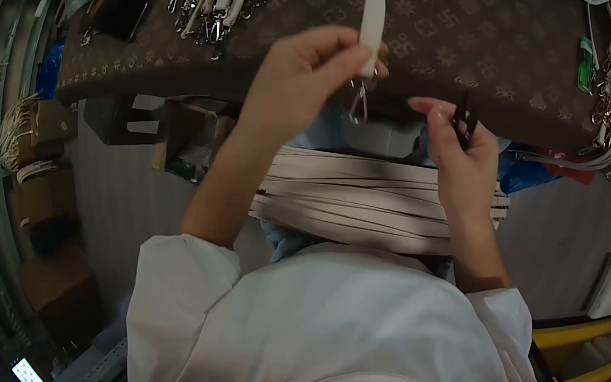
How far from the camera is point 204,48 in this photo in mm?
261

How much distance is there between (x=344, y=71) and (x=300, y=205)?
0.248 m

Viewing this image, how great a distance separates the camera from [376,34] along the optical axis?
16.0 cm

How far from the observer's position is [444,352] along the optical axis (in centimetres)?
17.1

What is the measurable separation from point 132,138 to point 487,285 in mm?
1116

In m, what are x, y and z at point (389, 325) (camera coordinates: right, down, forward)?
(0.070, 0.120, 0.198)

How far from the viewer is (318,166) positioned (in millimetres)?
408

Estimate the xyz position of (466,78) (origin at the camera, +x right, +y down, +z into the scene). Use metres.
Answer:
(0.155, -0.112, 0.201)

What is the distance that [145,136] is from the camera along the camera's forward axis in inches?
35.46

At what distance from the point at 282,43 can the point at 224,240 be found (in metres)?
0.225

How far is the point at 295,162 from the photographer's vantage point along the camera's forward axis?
422 mm

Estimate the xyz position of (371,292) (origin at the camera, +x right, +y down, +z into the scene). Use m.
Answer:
(0.059, 0.094, 0.221)

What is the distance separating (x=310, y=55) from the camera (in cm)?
16.6

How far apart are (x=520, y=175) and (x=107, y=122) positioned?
4.964 ft

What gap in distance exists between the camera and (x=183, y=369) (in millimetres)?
148

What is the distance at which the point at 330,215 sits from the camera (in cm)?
36.9
